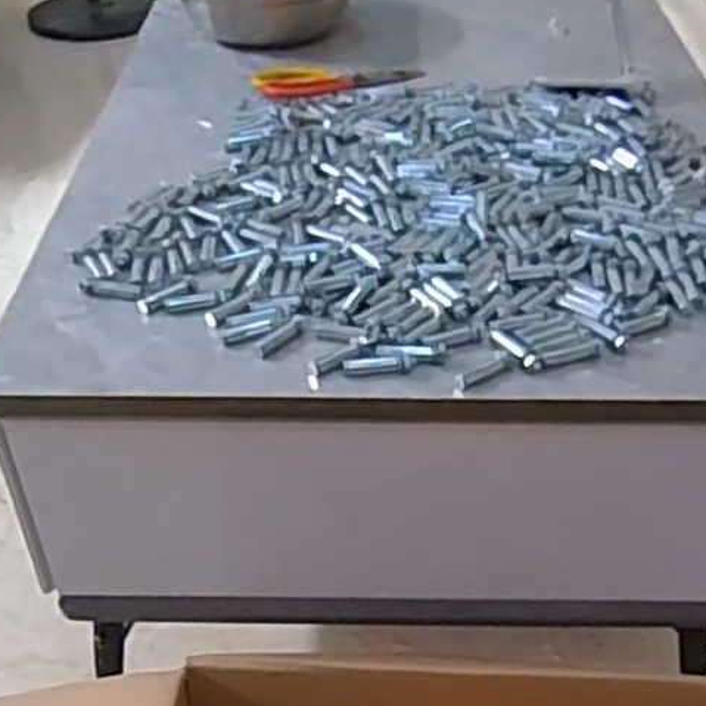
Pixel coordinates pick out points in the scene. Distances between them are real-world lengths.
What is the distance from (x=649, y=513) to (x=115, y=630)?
535 millimetres

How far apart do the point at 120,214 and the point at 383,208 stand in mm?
246

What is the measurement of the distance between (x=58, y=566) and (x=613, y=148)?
697mm

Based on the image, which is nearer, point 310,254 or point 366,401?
point 366,401

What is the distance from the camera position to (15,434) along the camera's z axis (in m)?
0.794

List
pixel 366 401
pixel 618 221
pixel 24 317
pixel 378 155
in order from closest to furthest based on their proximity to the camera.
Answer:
pixel 366 401
pixel 24 317
pixel 618 221
pixel 378 155

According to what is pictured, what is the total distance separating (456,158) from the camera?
3.421 feet

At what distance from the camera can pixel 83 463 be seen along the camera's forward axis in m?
0.845

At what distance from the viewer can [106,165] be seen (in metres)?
1.037

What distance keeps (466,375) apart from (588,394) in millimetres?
92

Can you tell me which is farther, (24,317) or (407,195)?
(407,195)

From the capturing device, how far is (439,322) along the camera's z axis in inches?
31.66

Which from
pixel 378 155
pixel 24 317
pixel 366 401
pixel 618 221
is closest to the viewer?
pixel 366 401

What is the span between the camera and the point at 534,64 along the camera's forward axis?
47.58 inches

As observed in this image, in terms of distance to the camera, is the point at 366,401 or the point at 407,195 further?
the point at 407,195

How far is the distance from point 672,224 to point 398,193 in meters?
0.256

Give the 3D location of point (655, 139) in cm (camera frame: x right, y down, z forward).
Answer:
(31.9, -22.0, 108.1)

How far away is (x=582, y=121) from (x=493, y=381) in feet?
1.509

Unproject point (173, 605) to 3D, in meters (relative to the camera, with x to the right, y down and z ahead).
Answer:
(-0.179, 0.252, 0.962)

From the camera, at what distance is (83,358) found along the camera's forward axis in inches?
30.80

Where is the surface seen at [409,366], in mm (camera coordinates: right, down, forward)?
(43, 13, 758)

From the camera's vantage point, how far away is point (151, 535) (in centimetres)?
91.1

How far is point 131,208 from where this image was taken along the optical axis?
95.7 cm
